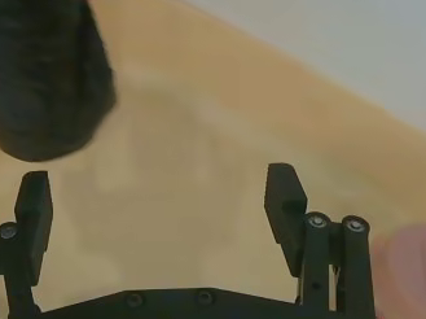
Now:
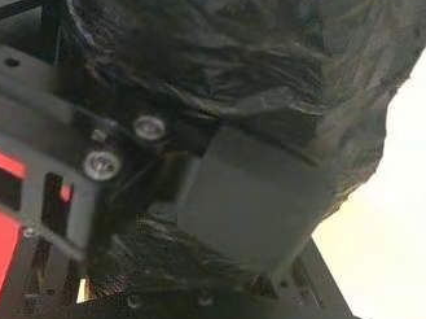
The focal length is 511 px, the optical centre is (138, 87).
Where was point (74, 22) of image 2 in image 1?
out of view
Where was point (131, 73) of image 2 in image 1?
out of view
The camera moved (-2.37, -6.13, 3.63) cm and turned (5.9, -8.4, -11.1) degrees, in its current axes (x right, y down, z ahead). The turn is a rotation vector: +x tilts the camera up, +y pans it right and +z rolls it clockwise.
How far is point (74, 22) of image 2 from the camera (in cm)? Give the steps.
In image 1: out of view, so can't triangulate
Depth: about 8.4 cm
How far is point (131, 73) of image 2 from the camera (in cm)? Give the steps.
In image 1: out of view, so can't triangulate
Depth: about 8.1 cm
